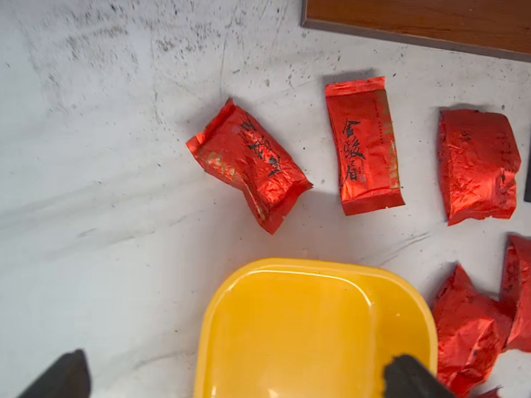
<question>Is the stand located at (523, 12) less than 18 cm from the gripper's fingertips?</question>
<answer>Nope</answer>
<question>To grab the tray located at (293, 326), do I steer left or right? Reply in plain English.</question>
<answer>For the tray located at (293, 326), it's right.</answer>
<question>Tool tip moves 10 cm along its heading. Still short of the tray located at (293, 326) afterwards?</question>
<answer>Yep</answer>
